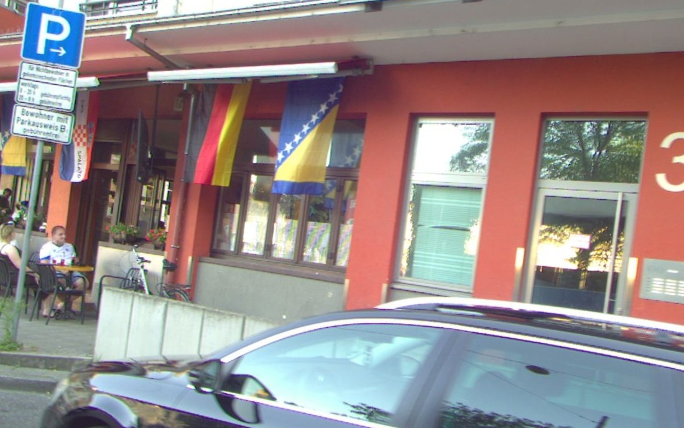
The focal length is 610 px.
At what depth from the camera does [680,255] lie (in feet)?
19.0

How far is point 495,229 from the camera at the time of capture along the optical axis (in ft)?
22.4

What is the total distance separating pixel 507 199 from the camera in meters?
6.81

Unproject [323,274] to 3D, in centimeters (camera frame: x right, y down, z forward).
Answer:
(-26, 79, 836)

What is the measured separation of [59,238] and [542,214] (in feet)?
24.3

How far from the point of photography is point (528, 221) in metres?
6.66

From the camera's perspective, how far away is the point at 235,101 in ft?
29.0

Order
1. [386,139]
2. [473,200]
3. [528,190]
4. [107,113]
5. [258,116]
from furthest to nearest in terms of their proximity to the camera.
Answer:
1. [107,113]
2. [258,116]
3. [386,139]
4. [473,200]
5. [528,190]

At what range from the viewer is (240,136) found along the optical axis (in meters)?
8.98

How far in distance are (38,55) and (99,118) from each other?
14.7 feet

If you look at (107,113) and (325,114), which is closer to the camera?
(325,114)

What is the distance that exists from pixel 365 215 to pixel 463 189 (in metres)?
1.28

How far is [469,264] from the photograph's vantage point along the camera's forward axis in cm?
718

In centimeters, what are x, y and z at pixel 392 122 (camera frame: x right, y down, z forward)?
(63, -108, 775)

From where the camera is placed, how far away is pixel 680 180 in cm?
589

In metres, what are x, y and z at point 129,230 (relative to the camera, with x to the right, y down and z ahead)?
(-3.49, 0.28, 10.33)

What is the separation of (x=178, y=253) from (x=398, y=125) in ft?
12.9

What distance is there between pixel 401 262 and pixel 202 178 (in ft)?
10.2

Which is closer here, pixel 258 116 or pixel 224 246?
pixel 258 116

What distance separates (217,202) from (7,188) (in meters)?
11.6

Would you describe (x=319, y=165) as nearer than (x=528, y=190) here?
No

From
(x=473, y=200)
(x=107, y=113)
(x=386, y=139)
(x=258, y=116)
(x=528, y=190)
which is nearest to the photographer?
(x=528, y=190)

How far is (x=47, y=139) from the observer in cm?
685
